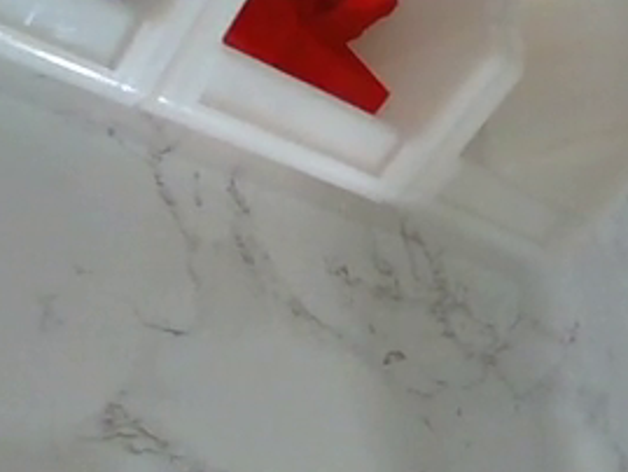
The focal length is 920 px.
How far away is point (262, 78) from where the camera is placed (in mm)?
301

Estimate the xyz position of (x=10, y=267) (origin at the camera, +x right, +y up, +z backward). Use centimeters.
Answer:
(-9.2, -0.9, -26.7)

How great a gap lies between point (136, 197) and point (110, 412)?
0.243ft

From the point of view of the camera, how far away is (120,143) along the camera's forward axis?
309 mm

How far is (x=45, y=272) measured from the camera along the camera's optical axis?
0.28 m

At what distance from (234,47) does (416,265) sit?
0.14m

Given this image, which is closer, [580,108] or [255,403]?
[255,403]

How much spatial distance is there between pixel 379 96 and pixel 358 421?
0.13m

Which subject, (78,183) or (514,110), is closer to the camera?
(78,183)

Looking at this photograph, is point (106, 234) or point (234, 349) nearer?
point (106, 234)

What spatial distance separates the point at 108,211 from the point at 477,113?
0.14 metres

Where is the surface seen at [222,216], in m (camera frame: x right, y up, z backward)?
(-0.034, 0.007, -0.338)

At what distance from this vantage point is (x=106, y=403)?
0.929 feet

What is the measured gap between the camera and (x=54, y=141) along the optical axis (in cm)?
28.9

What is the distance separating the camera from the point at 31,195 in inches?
10.96

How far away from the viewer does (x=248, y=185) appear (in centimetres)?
35.1

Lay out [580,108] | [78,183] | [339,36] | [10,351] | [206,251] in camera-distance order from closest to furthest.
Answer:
[10,351]
[78,183]
[206,251]
[339,36]
[580,108]

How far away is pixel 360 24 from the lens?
36.4cm

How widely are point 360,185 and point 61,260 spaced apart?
0.398 ft

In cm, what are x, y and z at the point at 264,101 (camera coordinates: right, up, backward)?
(-1.7, 4.4, -30.7)

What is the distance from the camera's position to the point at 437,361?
0.42 metres

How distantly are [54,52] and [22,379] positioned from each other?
97 mm

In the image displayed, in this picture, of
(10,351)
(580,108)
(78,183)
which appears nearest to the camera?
(10,351)
